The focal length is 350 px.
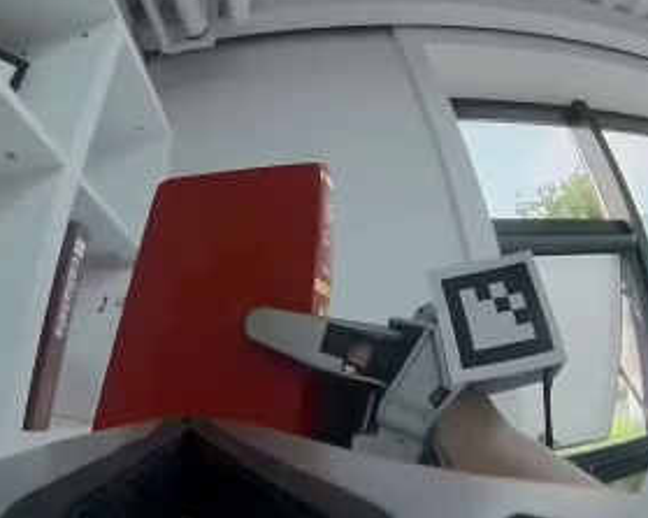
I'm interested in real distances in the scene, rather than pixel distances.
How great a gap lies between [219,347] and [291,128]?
106.1 centimetres

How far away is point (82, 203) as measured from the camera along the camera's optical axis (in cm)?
37.0

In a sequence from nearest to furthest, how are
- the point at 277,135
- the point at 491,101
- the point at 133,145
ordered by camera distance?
the point at 133,145 < the point at 277,135 < the point at 491,101

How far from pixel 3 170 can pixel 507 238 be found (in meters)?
1.541

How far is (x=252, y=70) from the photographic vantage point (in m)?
1.272

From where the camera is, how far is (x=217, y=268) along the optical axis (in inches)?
10.36

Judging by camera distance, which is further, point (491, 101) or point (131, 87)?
point (491, 101)

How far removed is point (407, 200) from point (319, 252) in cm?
88.9

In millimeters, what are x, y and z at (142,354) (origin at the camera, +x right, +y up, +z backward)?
(-133, -76, -239)

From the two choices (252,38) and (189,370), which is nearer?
(189,370)

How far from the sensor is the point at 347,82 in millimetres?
1277

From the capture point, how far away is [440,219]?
1085mm

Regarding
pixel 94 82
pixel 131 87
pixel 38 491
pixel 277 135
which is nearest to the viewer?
pixel 38 491

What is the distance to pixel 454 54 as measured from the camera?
143.5 centimetres

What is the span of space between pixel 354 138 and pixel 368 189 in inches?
7.84

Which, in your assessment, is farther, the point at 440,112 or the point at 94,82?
the point at 440,112

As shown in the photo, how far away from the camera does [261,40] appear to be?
4.432 ft

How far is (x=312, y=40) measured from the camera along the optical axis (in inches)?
53.75

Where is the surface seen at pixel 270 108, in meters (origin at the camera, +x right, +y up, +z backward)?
(-0.166, 0.541, -1.202)

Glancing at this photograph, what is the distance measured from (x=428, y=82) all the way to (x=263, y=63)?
62.8cm

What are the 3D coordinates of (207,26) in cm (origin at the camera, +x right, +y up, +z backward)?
(-35.6, 84.4, -107.2)

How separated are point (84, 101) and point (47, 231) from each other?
19.5cm

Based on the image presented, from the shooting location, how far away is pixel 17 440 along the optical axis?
219 millimetres
